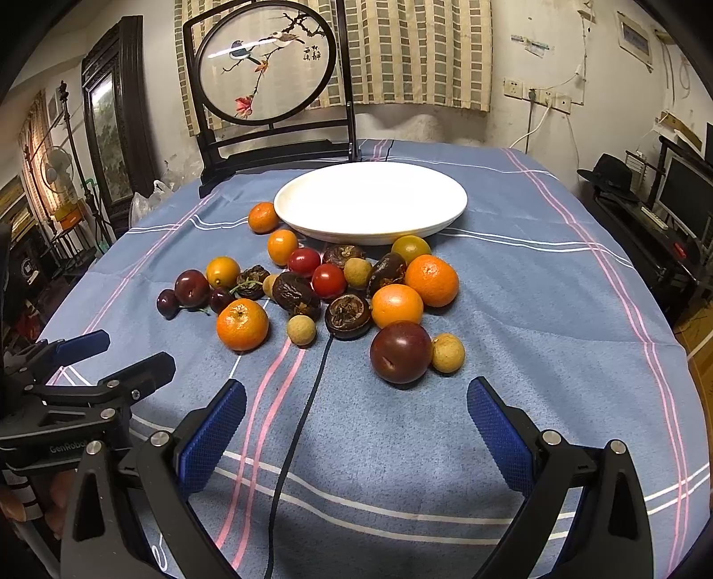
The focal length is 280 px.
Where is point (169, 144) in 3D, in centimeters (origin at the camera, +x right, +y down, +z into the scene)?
(-113.2, -94.8, 115.0)

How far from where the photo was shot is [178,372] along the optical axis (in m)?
0.194

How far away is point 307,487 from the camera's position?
0.411 feet

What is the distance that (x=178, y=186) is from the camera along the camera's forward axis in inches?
47.55

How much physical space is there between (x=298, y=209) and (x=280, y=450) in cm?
31.4

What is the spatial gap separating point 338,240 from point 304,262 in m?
0.044

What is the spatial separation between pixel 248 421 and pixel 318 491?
0.221 feet

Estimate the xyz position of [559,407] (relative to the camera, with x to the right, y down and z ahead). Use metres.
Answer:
(0.139, 0.072, 0.142)

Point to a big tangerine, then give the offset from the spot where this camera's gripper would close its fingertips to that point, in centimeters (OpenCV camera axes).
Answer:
[241,323], offset (-9.0, -2.1, 6.8)

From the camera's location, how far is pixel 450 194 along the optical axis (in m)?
0.351

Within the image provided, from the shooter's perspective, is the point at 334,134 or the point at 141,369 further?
the point at 334,134

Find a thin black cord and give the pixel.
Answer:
(309, 401)

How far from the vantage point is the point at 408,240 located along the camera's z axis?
9.77 inches

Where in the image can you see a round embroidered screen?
(267, 66)

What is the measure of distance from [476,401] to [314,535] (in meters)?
0.110

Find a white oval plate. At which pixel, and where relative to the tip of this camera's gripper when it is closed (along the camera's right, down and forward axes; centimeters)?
(311,228), offset (-4.9, -11.2, 14.1)

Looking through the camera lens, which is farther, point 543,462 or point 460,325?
point 460,325

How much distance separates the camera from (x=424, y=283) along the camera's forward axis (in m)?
0.205

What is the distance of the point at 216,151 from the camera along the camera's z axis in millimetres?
524

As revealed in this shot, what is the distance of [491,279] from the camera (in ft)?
0.817

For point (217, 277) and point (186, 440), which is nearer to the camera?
point (186, 440)
